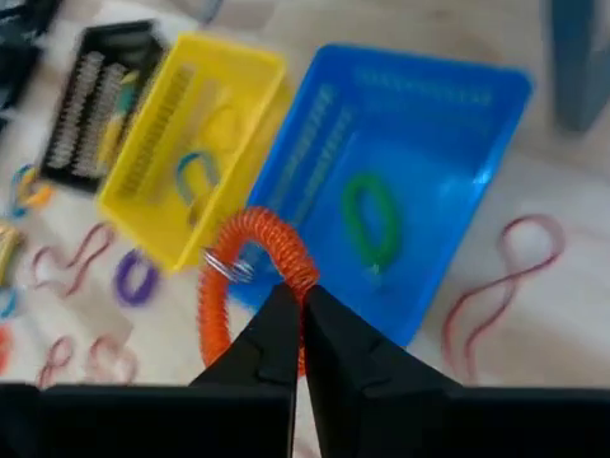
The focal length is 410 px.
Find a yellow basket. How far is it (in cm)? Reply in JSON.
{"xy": [215, 107], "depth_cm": 34.9}
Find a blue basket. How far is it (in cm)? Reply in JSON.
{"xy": [404, 118], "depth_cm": 25.2}
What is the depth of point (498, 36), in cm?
23.8
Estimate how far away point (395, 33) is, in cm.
27.5
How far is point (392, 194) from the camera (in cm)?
25.3
